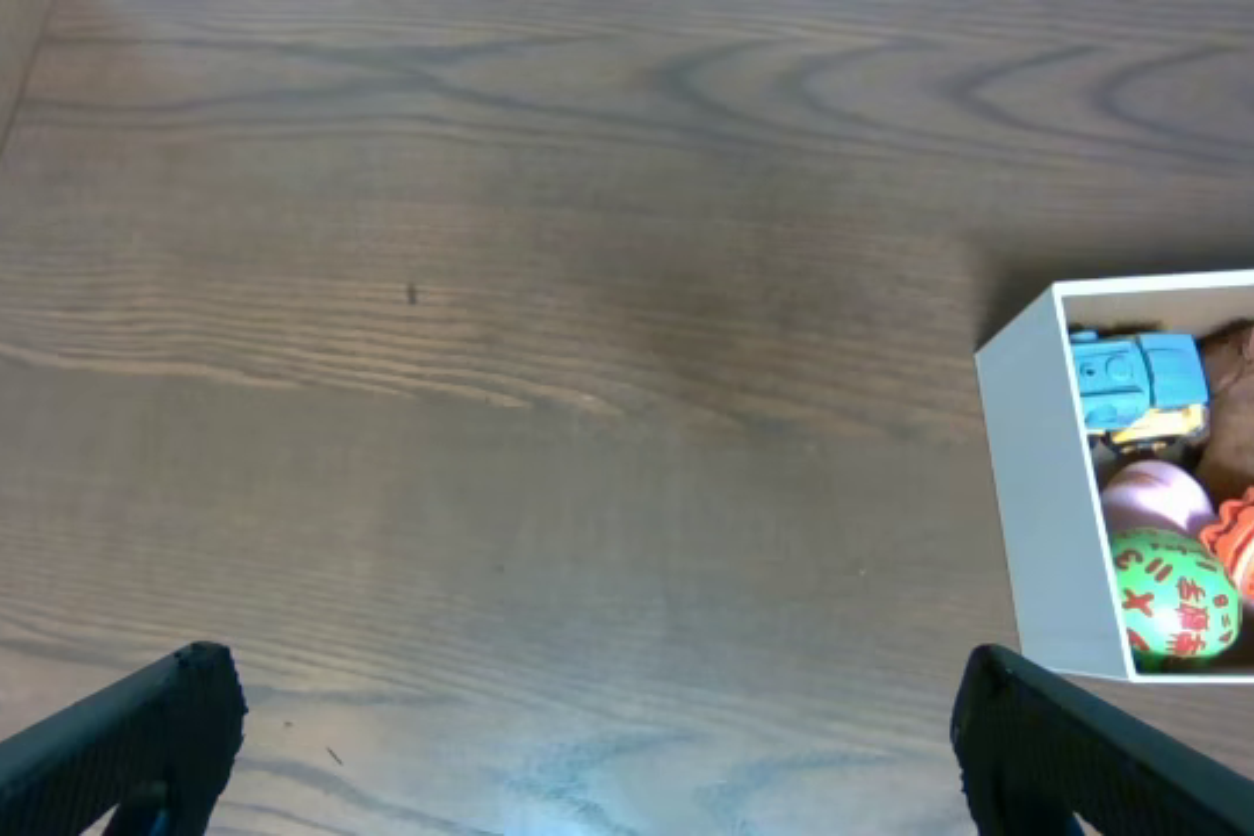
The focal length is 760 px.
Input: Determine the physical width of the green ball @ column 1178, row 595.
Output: Around 4.7 centimetres.
